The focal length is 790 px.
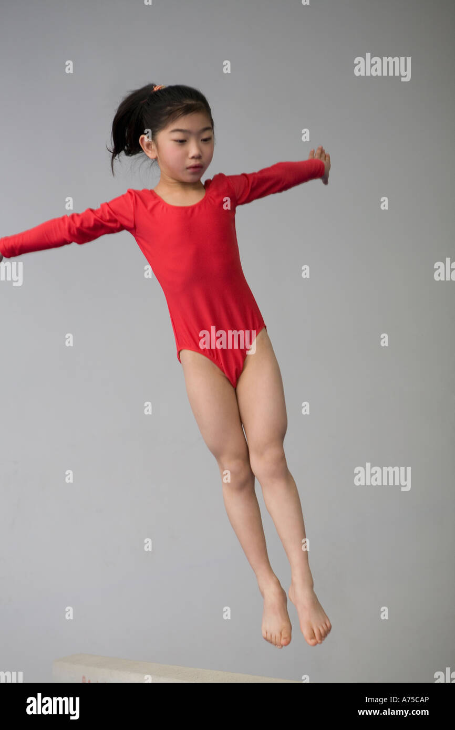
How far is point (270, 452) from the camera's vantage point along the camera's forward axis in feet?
7.57

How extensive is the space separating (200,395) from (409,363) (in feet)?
5.62

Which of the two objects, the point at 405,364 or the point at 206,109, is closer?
the point at 206,109

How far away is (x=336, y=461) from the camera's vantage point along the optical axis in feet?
12.2

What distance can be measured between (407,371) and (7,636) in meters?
2.33

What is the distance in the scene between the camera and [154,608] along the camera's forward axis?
3809mm

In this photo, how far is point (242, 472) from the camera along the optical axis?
2365 mm

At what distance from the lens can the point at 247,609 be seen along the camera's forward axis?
3.78 metres

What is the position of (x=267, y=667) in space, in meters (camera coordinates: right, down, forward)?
(0.19, 1.46, 3.79)

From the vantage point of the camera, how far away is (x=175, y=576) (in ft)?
12.5

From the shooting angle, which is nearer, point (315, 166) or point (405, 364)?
point (315, 166)

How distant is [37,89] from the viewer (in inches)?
153

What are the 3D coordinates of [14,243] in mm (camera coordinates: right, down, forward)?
(-635, -361, 2350)

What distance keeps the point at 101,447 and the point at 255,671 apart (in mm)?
1309

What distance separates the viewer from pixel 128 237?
3873 millimetres

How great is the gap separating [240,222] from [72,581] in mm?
1923

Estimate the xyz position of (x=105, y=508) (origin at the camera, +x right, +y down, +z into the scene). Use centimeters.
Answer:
(-59, 70, 382)

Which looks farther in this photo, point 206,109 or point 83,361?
point 83,361

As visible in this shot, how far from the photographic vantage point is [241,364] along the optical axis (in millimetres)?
2350

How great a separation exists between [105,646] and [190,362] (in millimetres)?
2077

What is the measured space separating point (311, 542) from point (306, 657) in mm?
570
